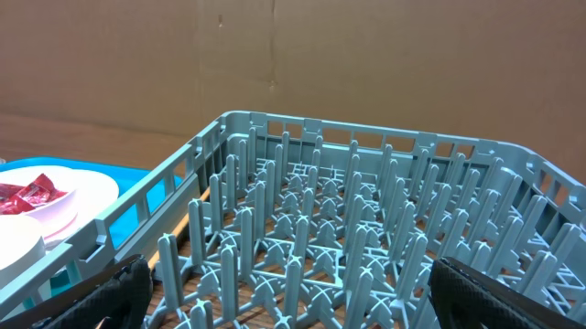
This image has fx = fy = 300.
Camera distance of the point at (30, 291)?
182 mm
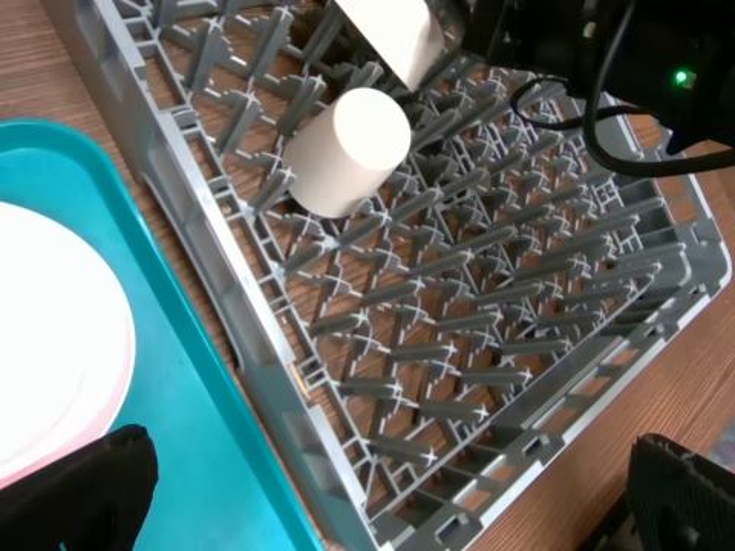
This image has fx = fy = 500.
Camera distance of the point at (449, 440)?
436 mm
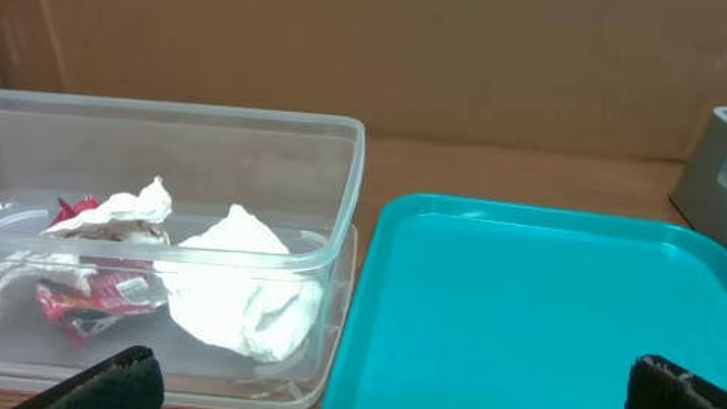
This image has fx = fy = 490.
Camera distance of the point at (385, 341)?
321 mm
